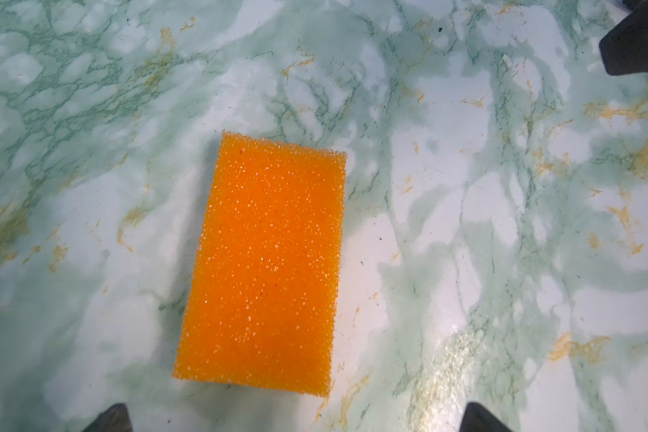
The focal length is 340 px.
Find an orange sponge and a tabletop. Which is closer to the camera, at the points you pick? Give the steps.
Orange sponge: at (263, 265), depth ≈ 16.1 cm
Tabletop: at (521, 260), depth ≈ 20.0 cm
Depths: 16.1 < 20.0
Closer to the camera: orange sponge
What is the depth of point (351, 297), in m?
0.181
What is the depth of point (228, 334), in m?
0.149
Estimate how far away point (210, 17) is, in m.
0.228
